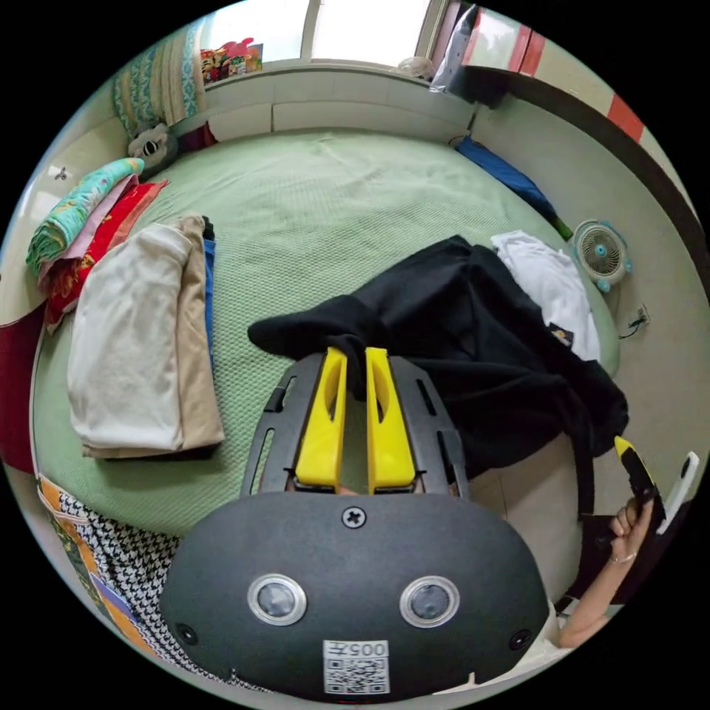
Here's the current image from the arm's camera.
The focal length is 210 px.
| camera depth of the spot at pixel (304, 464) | 7 cm |
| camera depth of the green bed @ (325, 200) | 39 cm |
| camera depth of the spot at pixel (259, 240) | 32 cm |
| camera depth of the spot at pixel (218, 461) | 22 cm |
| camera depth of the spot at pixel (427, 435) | 7 cm |
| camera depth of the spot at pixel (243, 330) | 26 cm |
